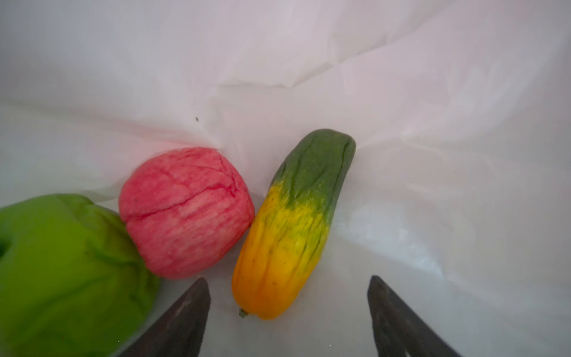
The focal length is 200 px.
Q1. For the green-to-orange fruit at (287, 235) to reach the location of the bumpy green fruit at (61, 271), what distances along the camera's left/right, up/down and forward/back are needed?
(A) right: 9.4 cm / down: 0.6 cm / back: 2.7 cm
(B) left: 9.4 cm / down: 0.6 cm / back: 2.7 cm
A1. (B)

Q2. Which way does the bumpy green fruit at (61, 271) have to go in the picture to reach the red fruit at (185, 213)? Up or down?
(A) down
(B) up
A2. (B)

Q3. which direction should the gripper slide sideways so it gets farther from the red fruit at (185, 213)?
(A) right
(B) left
A3. (A)

